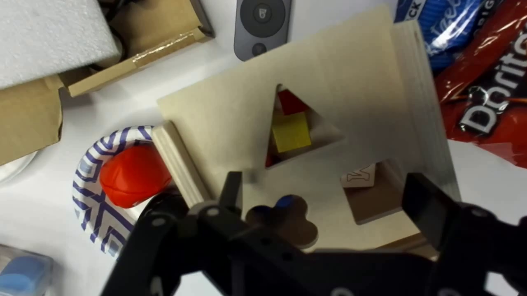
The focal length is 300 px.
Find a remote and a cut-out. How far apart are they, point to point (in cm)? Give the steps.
Remote: at (262, 15), depth ≈ 26.5 cm
Cut-out: at (302, 132), depth ≈ 25.6 cm
Offset in the image plane ≈ 10.9 cm
Depth offset = 26.5 - 25.6 = 0.9 cm
Distance = √(offset in the image plane² + depth offset²) = √(10.9² + 0.9²) = 10.9 cm
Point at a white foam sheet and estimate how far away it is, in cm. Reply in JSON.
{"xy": [55, 35], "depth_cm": 21.7}
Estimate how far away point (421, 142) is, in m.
0.17
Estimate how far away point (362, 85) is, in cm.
16.0
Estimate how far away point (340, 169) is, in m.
0.18
